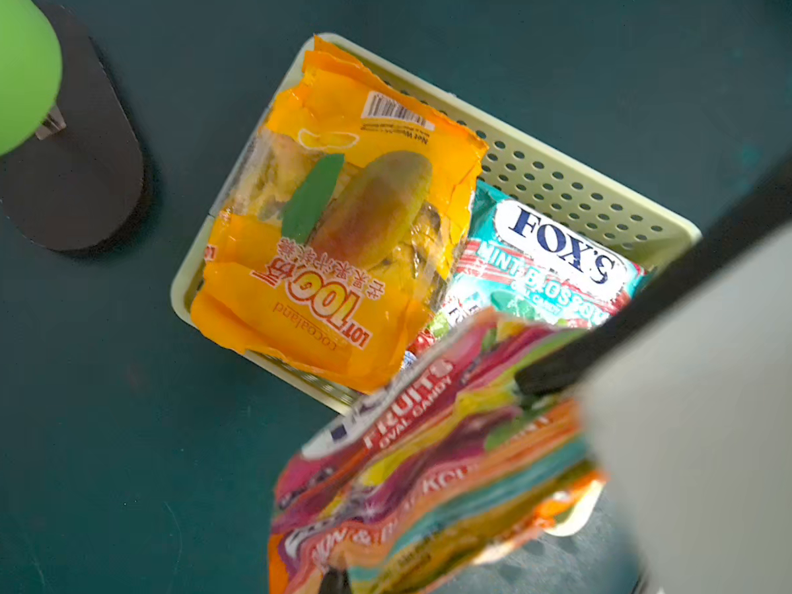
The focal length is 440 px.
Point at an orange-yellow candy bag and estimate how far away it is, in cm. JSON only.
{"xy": [343, 222], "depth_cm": 25.4}
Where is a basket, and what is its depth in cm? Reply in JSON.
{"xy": [528, 170], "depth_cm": 30.9}
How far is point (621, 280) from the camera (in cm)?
29.7
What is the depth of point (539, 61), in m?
0.381
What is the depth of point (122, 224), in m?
0.354
